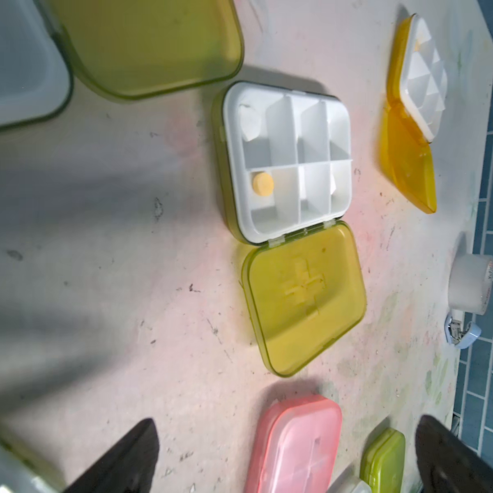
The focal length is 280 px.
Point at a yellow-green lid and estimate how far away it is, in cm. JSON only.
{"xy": [143, 48], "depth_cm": 10.3}
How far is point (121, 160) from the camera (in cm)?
10.5
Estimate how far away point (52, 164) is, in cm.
9.1
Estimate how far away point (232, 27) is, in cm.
12.5
